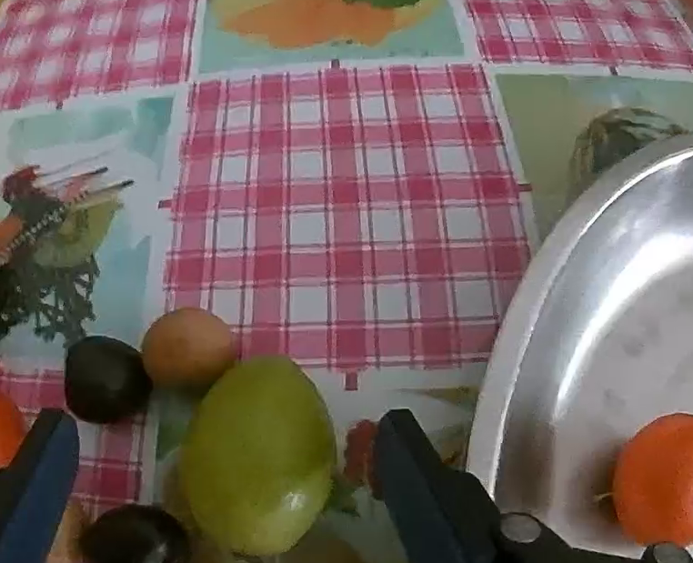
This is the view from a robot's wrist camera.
Seen from the camera, the dark plum seen at [138, 551] lies at a depth of 4.8 inches.
Given the green mango seen at [259, 456] and the point at [635, 188], the farther one from the lens is the point at [635, 188].
Going straight from the point at [627, 40] to the green mango seen at [259, 456] covers 9.3 inches.
Looking through the camera, the point at [33, 205] is about 7.6 inches away.
In camera coordinates, the point at [627, 40] has a depth of 8.7 inches.
Looking through the camera, the point at [556, 126] is about 7.8 inches away.
